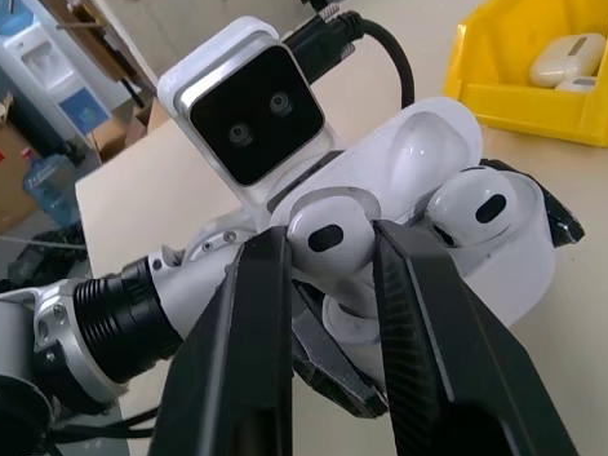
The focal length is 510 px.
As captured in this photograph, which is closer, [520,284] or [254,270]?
[254,270]

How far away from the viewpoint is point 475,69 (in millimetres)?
353

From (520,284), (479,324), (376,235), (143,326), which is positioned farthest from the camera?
(143,326)

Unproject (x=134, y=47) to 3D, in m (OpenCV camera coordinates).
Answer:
(-0.350, -0.374, 1.035)

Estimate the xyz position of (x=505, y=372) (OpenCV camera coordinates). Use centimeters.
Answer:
(2.5, 1.8, 6.3)

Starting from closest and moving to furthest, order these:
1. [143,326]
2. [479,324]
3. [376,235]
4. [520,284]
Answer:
[479,324]
[376,235]
[520,284]
[143,326]

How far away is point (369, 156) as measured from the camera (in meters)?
0.126

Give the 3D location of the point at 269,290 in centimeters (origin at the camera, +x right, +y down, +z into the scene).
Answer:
(-0.5, 0.9, 7.3)

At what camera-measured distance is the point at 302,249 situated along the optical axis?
10.2 centimetres

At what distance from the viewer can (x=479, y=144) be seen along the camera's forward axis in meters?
0.129

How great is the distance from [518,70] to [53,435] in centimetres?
37.6

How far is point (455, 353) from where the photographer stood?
0.064 m

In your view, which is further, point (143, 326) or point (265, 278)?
point (143, 326)

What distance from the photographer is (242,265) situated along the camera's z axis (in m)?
0.079

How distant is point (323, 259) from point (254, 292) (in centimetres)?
3.2

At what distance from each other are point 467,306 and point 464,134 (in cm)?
6.9

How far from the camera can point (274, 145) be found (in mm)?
177

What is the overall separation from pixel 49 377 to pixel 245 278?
0.204 metres

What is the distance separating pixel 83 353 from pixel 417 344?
0.209 metres

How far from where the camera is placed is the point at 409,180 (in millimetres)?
127

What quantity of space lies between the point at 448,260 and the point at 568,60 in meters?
0.342

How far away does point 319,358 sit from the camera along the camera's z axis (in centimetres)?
14.4
